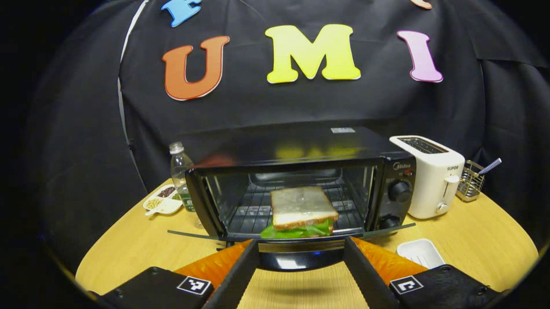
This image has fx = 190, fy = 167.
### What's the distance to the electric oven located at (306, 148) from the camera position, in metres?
Approximately 0.275 metres.

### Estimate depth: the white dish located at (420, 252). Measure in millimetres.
Approximately 185 millimetres.

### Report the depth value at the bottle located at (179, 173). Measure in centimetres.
Approximately 34.2 centimetres.

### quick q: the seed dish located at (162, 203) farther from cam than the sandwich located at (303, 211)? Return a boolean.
True

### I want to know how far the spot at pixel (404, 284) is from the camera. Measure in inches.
Approximately 1.9 inches.

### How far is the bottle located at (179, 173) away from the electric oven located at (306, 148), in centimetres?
Approximately 25.7 centimetres.

